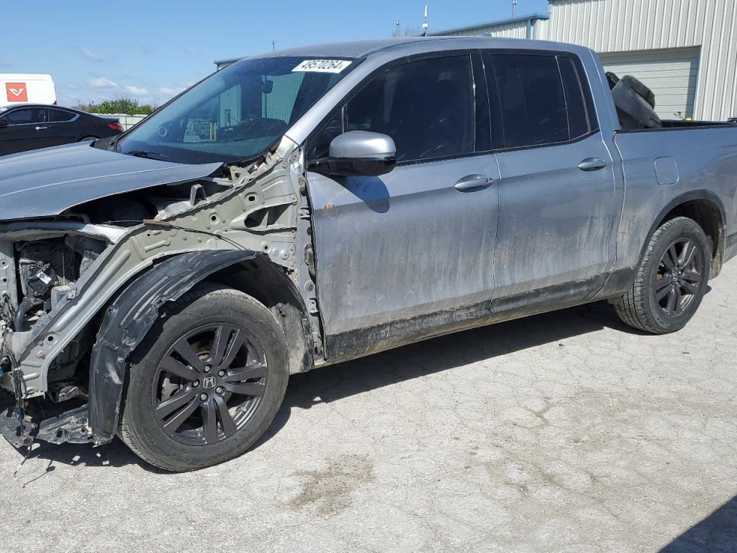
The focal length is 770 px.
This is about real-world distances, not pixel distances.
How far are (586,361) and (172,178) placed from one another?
119 inches

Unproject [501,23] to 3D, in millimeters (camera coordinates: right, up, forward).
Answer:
(4105, 7796, 24033)

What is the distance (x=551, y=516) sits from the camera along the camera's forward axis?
10.7 ft

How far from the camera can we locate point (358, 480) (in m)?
3.52

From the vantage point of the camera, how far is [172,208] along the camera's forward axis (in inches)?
135

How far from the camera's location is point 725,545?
305 cm

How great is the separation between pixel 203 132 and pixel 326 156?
908 millimetres

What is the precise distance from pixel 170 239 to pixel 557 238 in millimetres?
2339

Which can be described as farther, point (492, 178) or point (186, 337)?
point (492, 178)

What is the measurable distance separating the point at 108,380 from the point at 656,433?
2.75 m

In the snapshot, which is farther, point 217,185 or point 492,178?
point 492,178

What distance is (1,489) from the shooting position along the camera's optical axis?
3386 mm

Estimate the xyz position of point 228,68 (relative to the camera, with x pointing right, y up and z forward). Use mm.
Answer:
(-884, 1312, 4867)

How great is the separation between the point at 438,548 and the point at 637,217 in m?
2.86

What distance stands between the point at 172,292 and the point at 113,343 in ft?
1.02

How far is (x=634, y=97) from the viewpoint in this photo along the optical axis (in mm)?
5488

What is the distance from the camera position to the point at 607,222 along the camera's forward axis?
15.9 ft

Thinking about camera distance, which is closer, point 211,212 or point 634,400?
point 211,212

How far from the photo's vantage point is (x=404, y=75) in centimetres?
409

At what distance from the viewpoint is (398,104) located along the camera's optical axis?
159 inches

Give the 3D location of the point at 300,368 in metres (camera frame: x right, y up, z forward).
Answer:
(-0.34, -0.46, 3.85)
